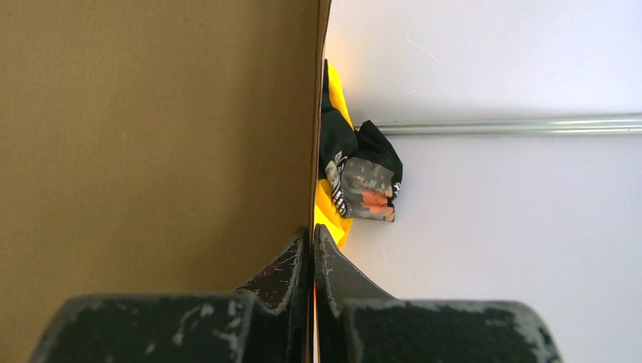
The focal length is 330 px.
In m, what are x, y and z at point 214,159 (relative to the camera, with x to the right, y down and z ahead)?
(-0.068, -0.015, 0.208)

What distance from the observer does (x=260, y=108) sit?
7.85 inches

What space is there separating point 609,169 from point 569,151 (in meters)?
0.08

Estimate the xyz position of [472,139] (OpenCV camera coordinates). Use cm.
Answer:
(36.3, -10.6, 78.1)

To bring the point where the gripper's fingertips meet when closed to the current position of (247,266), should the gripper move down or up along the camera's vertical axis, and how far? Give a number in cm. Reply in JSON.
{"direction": "down", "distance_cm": 2.9}

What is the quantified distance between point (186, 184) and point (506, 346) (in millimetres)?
211

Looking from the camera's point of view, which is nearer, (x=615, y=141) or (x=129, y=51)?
(x=129, y=51)

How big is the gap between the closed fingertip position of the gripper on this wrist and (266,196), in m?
0.06

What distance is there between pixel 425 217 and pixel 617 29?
17.81 inches

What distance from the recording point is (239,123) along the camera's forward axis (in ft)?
0.67

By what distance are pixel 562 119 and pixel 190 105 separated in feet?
2.64

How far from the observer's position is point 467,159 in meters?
0.76

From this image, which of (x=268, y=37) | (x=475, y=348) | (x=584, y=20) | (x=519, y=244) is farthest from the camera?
(x=519, y=244)

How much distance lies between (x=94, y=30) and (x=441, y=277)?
0.63m

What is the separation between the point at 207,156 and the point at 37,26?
0.512 ft

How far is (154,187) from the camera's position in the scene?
0.22 metres

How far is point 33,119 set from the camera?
0.743 ft

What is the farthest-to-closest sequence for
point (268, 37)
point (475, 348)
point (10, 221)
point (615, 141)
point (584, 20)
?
point (615, 141) → point (584, 20) → point (10, 221) → point (268, 37) → point (475, 348)

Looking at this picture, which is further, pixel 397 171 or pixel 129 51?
pixel 397 171

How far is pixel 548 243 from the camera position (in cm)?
61.5

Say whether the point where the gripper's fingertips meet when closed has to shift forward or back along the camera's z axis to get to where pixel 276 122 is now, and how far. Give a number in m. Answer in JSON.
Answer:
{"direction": "forward", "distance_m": 0.047}

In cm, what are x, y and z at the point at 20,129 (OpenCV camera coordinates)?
(-20.9, -3.8, 22.5)

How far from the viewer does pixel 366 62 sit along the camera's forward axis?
27.01 inches

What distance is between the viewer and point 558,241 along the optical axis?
61.1cm

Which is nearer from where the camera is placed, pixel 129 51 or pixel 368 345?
pixel 368 345

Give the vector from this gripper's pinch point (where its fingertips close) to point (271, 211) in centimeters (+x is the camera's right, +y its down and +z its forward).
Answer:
(-2.5, -0.4, 4.4)

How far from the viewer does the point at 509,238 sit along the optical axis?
638 millimetres
